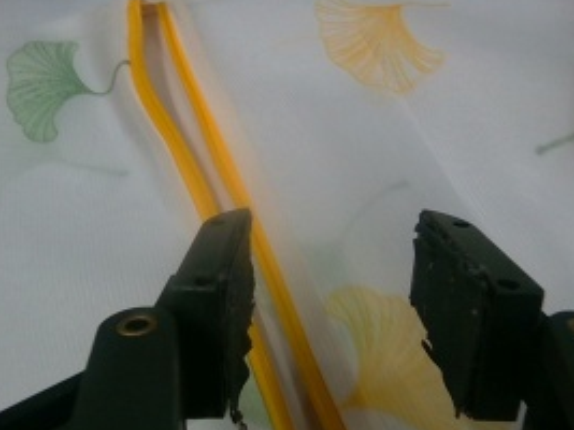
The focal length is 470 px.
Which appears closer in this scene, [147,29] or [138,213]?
[138,213]

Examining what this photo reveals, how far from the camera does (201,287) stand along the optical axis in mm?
72

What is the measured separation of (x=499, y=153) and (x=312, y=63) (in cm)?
8.2

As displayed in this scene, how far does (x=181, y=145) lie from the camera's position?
16.9 cm

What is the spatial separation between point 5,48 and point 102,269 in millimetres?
120

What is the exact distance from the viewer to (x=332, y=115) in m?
0.177

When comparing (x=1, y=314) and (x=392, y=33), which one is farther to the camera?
(x=392, y=33)

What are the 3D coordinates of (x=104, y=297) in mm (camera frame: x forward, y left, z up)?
(142, 56, -25)

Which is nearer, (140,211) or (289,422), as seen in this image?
(289,422)

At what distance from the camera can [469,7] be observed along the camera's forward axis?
8.20 inches

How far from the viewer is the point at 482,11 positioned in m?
0.206

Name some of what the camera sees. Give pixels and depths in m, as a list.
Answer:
- zipper (188, 151): 0.168 m

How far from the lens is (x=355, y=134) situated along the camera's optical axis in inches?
6.74

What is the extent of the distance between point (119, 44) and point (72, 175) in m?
0.068

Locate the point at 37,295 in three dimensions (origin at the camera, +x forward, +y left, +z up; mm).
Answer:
(144, 78, -25)

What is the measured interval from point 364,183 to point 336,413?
7.5 cm

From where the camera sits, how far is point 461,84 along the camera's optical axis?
0.183 metres

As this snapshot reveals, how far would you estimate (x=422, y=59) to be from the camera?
0.192m
